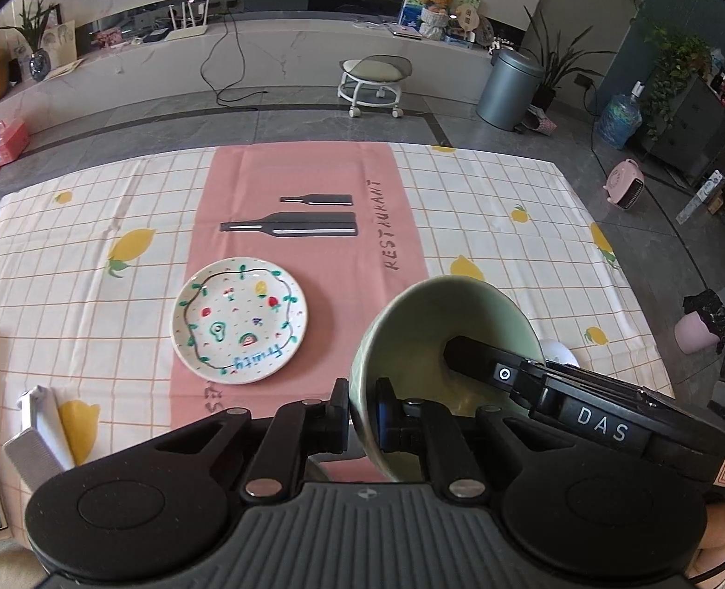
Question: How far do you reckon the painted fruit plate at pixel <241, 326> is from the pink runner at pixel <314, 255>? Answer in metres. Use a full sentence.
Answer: Measured point to point, the painted fruit plate at pixel <241, 326> and the pink runner at pixel <314, 255> are 0.126 m apart.

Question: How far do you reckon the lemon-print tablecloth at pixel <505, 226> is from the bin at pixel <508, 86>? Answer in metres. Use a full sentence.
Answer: Measured point to point, the lemon-print tablecloth at pixel <505, 226> and the bin at pixel <508, 86> are 1.310 m apart.

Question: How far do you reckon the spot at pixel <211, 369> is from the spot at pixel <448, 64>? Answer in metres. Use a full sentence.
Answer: Measured point to point, the spot at pixel <211, 369> and the spot at pixel <448, 64> are 1.721 m apart.

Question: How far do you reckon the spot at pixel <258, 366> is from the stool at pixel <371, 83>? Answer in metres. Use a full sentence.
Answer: Measured point to point, the spot at pixel <258, 366> and the stool at pixel <371, 83> are 1.314 m apart.

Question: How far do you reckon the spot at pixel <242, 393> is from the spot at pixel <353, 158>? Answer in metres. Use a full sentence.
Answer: Measured point to point, the spot at pixel <242, 393> and the spot at pixel <353, 158> are 0.390 m apart.

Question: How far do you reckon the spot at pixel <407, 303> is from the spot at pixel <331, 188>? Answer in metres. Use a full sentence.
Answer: Measured point to point, the spot at pixel <407, 303> and the spot at pixel <331, 188> are 0.372 m apart.

